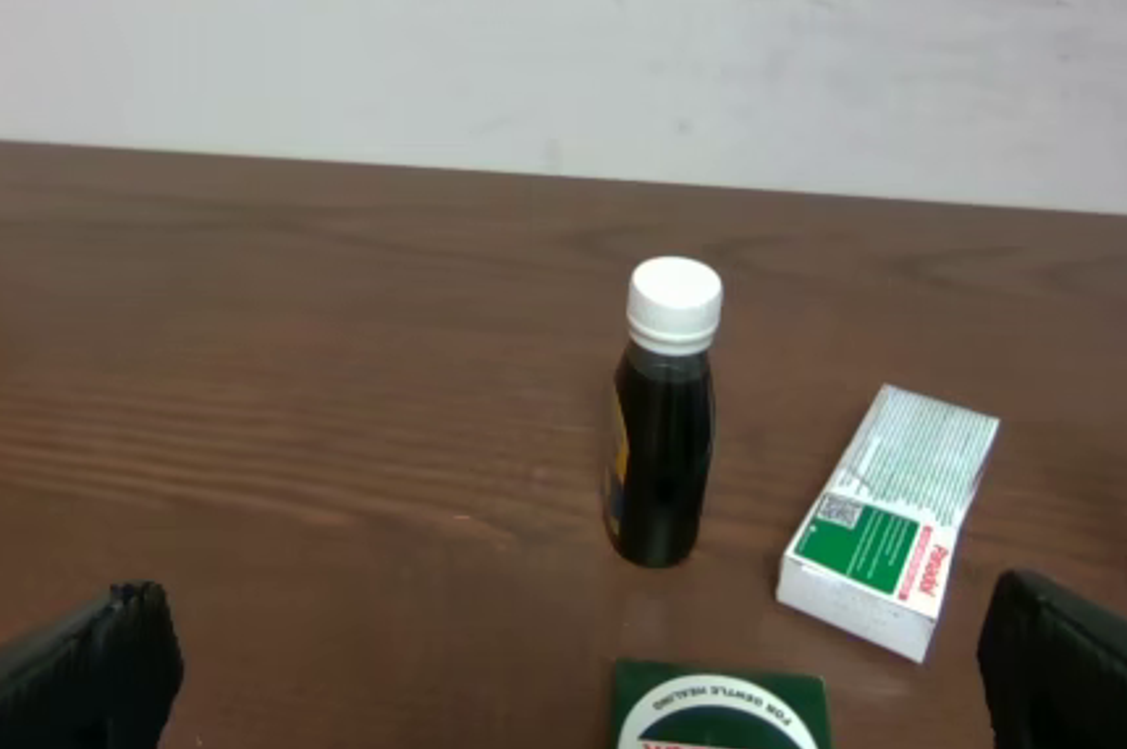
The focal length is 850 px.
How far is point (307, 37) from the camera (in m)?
0.58
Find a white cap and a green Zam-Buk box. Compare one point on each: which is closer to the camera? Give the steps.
White cap: at (672, 286), depth ≈ 26.7 cm
Green Zam-Buk box: at (714, 726), depth ≈ 23.6 cm
Comparison: 23.6 < 26.7
Closer: green Zam-Buk box
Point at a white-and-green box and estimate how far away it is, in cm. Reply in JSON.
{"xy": [871, 553], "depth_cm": 28.7}
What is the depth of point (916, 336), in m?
0.45
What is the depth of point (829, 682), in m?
0.28
